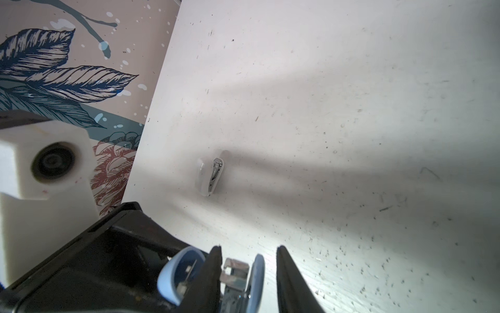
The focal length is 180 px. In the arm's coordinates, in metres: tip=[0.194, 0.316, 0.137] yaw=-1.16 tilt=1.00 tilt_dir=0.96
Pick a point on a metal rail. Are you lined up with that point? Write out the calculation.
Metal rail: pixel (235, 268)
Going straight down, the gripper lands at: (320, 236)
Offset right in the picture ≈ -0.013 m
Offset up in the picture ≈ -0.009 m
Picture right, in the arm's axes = (cos(yaw), sin(yaw)) = (cos(-1.16), sin(-1.16)) = (0.399, -0.917)
Picture up, in the arm's axes = (-sin(yaw), cos(yaw)) = (0.917, 0.399)
Move = offset right · picture right + offset up · picture up = -0.013 · (0.399, -0.917) + (-0.009) · (0.917, 0.399) = (-0.013, 0.008) m
New position = tip + move = (0.194, 0.316) + (-0.013, 0.008) = (0.181, 0.324) m
Length of the move = √((-0.013)² + 0.008²) = 0.015 m
Lined up (within 0.02 m)? 0.015 < 0.02, so yes
